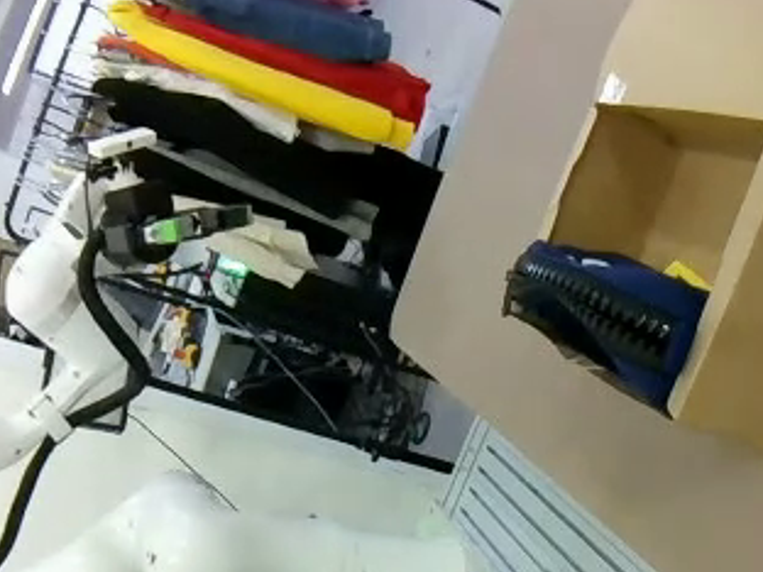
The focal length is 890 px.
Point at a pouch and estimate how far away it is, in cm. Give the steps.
Location: (607, 311)
Opposite edges: (579, 360), (637, 263)
Size in the image = √((637 − 579)² + (360 − 263)²) = 113 px
Actual size ≈ 7.1 cm
Depth = focal length × actual size ÷ size in the image = 890 × 7.1 ÷ 113 = 55.9 cm
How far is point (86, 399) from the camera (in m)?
0.97
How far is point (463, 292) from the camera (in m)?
0.99
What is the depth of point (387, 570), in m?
1.03
